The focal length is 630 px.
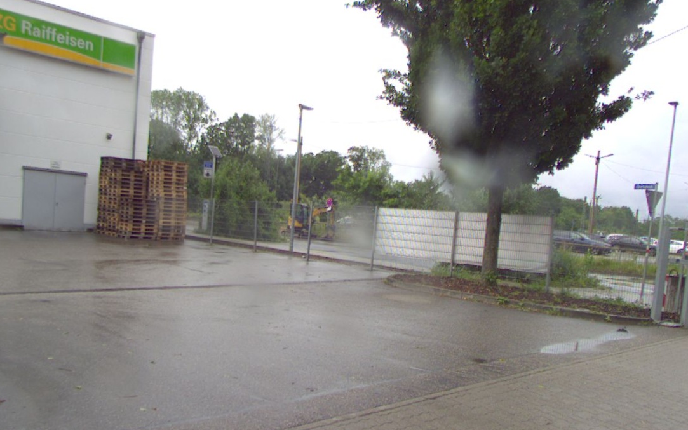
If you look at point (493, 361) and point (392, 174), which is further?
point (392, 174)

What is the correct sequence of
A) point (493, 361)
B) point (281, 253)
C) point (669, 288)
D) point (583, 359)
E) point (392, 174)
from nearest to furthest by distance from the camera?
point (493, 361)
point (583, 359)
point (669, 288)
point (281, 253)
point (392, 174)

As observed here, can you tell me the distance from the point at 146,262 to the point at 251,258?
12.6ft

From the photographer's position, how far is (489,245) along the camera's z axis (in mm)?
14404

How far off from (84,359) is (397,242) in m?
12.6

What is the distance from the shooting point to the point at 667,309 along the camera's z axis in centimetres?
1284

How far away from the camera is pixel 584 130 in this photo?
42.6ft

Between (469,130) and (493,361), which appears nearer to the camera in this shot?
(493,361)

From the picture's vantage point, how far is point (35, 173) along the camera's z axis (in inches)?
890

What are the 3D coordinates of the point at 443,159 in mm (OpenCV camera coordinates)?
(2158, -1165, 14549)

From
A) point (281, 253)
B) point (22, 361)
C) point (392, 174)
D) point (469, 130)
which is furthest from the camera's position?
point (392, 174)

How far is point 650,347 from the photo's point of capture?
8.67 meters

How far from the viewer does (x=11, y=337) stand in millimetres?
5917

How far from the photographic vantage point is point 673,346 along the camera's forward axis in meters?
9.11

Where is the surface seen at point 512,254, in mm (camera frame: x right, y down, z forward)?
(3863, 897, 15109)

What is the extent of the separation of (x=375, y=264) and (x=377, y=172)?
26.7m

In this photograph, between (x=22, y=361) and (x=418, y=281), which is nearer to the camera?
(x=22, y=361)

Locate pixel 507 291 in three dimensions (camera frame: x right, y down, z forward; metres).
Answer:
(3.32, 1.52, 13.33)

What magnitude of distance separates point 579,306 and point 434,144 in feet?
15.3

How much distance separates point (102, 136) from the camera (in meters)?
24.6

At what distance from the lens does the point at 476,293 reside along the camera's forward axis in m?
13.0

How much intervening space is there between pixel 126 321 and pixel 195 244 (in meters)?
15.0

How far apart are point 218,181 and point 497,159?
58.2ft
